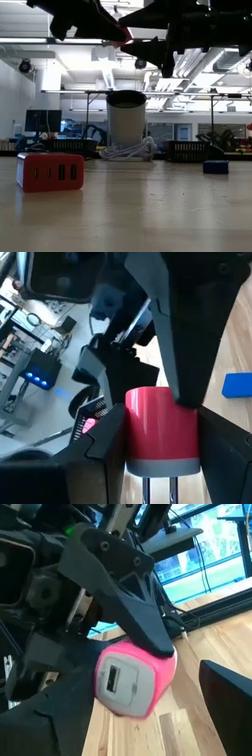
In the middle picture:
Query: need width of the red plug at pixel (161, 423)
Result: ~2.7cm.
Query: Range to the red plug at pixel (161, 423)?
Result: ~8.4cm.
